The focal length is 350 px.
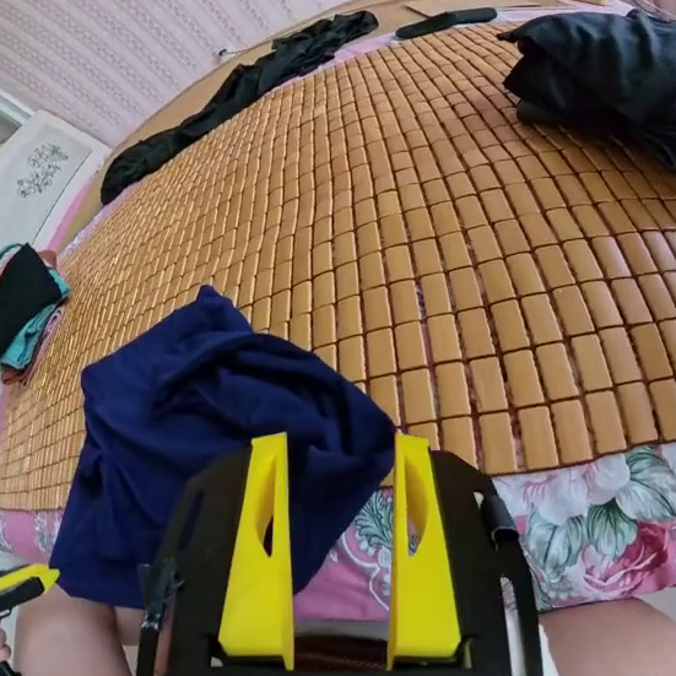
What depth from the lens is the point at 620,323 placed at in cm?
18.3

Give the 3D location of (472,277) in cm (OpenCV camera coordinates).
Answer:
(9.6, -4.7, 24.4)

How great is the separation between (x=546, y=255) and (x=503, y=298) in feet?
0.165

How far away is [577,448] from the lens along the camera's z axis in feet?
0.535

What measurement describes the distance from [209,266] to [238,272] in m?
0.067

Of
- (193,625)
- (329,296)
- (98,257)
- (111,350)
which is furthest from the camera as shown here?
(98,257)

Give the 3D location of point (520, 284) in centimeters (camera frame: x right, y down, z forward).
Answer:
(12.6, -4.3, 22.6)

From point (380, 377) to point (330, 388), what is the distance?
0.116 ft

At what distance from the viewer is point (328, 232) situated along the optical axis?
1.091 feet

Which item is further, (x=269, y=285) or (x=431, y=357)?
(x=269, y=285)

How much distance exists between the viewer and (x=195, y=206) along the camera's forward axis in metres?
0.529

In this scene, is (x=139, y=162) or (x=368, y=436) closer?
(x=368, y=436)

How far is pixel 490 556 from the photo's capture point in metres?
0.063

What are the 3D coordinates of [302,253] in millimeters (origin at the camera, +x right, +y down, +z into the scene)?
(-34, -82, 335)

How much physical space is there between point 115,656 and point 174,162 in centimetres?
95.9

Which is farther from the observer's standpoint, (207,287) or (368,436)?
(207,287)

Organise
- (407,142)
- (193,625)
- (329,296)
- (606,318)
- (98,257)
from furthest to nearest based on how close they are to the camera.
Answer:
(98,257) → (407,142) → (329,296) → (606,318) → (193,625)

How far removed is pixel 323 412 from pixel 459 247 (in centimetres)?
16.4

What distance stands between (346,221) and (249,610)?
32.3cm

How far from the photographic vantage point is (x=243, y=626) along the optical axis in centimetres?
4.8

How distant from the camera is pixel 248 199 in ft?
1.478

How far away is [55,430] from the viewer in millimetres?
459

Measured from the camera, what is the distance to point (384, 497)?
202 millimetres
